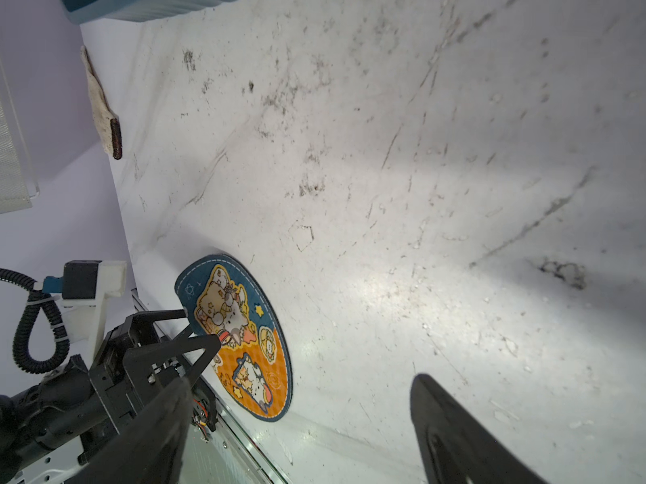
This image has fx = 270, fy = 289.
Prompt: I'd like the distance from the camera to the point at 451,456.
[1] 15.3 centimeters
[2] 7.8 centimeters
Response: [2] 7.8 centimeters

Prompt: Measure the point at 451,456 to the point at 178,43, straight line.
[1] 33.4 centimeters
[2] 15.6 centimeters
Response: [1] 33.4 centimeters

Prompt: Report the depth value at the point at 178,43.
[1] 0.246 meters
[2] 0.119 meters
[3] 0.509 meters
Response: [1] 0.246 meters

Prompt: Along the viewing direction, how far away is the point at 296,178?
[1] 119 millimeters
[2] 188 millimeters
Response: [2] 188 millimeters

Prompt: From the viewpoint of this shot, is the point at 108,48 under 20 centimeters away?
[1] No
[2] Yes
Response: [1] No

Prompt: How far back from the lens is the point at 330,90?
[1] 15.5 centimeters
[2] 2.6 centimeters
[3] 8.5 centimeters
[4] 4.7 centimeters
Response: [1] 15.5 centimeters

